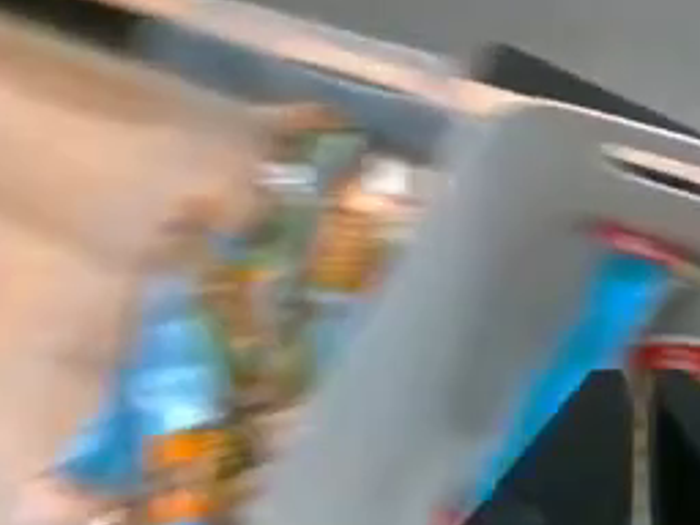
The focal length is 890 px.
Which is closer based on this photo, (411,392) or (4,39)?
(411,392)

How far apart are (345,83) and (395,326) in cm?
13.2

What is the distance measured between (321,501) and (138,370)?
0.290 feet

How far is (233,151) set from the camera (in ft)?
1.400

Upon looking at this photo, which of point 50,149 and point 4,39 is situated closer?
point 50,149

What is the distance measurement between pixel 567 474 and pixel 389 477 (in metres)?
0.250

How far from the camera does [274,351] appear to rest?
34.4cm

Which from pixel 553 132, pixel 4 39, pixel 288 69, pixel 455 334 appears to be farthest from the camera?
pixel 4 39

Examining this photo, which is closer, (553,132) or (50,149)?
(553,132)

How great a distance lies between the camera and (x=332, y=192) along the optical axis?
37.3 cm

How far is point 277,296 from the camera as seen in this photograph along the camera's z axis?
352mm

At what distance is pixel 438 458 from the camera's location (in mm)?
325

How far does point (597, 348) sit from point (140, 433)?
16.1cm

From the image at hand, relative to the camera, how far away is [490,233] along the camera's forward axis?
31.7 centimetres

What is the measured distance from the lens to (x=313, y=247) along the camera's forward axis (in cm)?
36.1

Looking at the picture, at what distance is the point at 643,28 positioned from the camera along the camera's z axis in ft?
4.068

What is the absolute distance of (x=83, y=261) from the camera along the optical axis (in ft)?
1.417

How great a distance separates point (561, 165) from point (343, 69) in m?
0.121

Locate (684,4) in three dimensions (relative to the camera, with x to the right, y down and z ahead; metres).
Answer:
(0.490, -0.384, 1.229)

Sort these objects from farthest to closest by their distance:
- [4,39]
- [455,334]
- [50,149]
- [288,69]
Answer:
[4,39]
[50,149]
[288,69]
[455,334]

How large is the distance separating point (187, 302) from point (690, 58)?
105.5cm

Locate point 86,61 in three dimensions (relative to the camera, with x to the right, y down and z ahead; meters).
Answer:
(-0.130, -0.103, 0.488)

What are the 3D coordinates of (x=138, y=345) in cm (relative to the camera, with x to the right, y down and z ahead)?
(-7.2, 2.9, 33.5)
